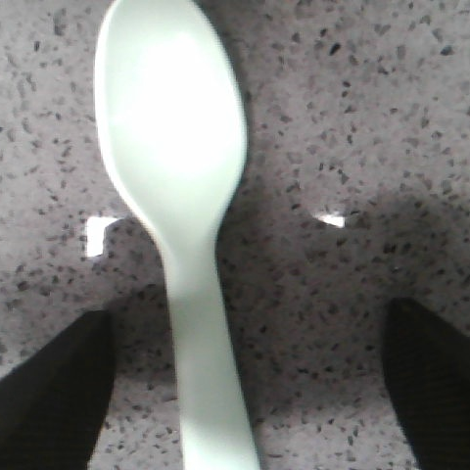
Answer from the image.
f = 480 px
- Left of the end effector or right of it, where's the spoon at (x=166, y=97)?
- Left
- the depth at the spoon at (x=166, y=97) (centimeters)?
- About 10.4 cm
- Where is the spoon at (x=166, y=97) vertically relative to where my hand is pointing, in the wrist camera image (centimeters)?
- Up by 5.7 cm
